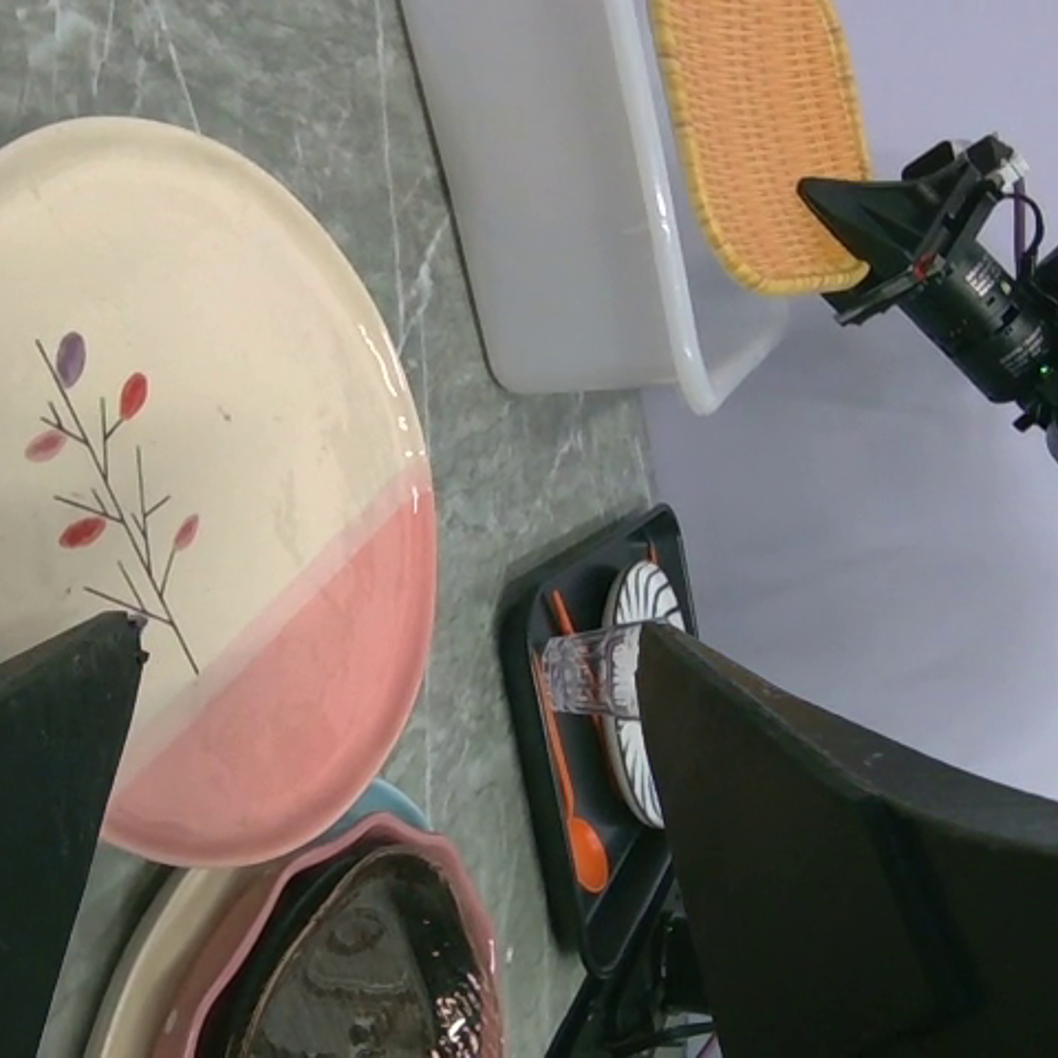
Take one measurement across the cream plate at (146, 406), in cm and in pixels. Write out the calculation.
Physical size: about 19.6 cm
Edges: (82, 119), (231, 863)
Size in the image = sqrt((231 - 82)^2 + (863 - 119)^2) = 759 px
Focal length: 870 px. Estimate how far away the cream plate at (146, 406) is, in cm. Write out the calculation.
Depth = focal length * physical size / size in the image = 870 * 19.6 / 759 = 22.5 cm
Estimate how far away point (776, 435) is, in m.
0.78
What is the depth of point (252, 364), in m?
0.27
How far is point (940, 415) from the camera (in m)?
0.71
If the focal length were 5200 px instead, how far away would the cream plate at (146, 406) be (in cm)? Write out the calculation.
Depth = focal length * physical size / size in the image = 5200 * 19.6 / 759 = 134.3 cm
